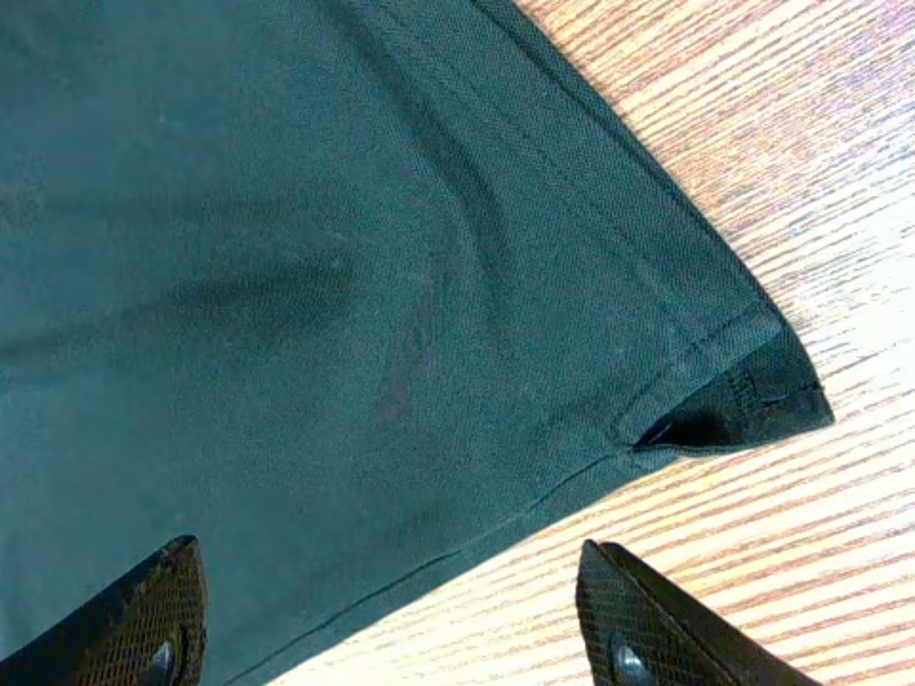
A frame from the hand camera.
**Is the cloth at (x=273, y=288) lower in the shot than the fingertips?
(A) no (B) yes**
(A) no

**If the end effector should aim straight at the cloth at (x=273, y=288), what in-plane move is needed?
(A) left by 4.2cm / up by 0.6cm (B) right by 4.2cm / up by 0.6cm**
(A) left by 4.2cm / up by 0.6cm

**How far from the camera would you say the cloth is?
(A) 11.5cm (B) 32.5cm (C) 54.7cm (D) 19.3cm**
(D) 19.3cm

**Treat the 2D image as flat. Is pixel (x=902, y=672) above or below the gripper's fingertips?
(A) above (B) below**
(B) below

